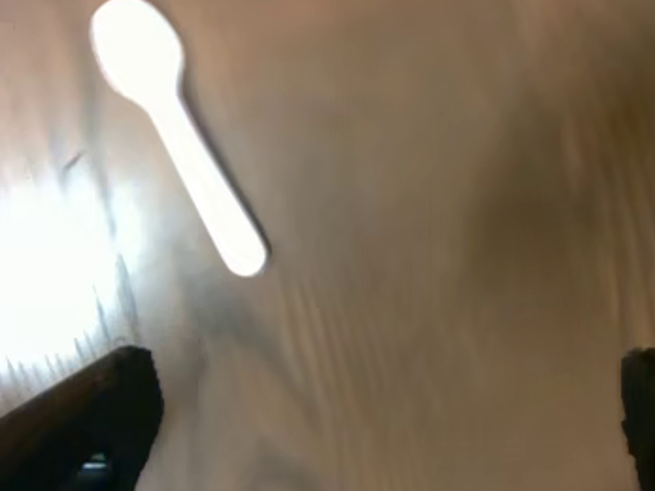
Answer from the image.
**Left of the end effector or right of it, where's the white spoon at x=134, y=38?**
It's left for the white spoon at x=134, y=38.

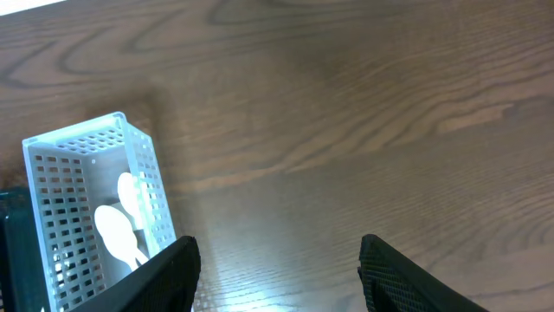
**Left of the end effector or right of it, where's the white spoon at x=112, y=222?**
It's left for the white spoon at x=112, y=222.

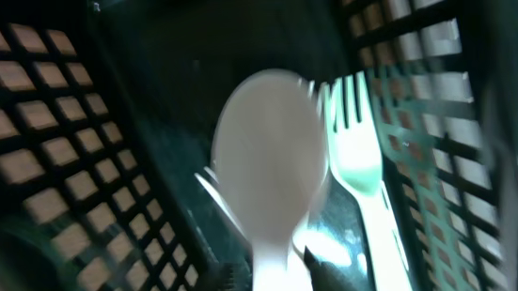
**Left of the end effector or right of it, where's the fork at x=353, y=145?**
It's right for the fork at x=353, y=145.

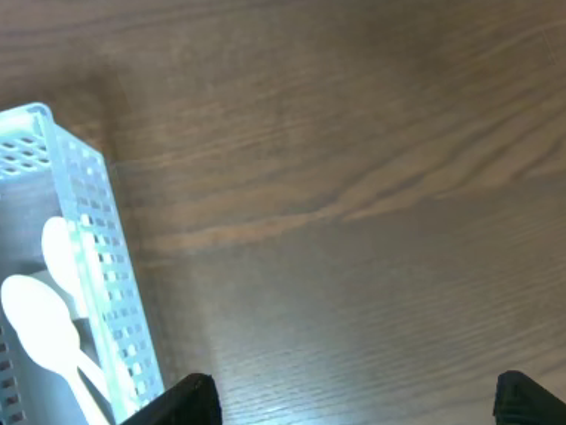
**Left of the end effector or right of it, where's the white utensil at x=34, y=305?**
It's left for the white utensil at x=34, y=305.

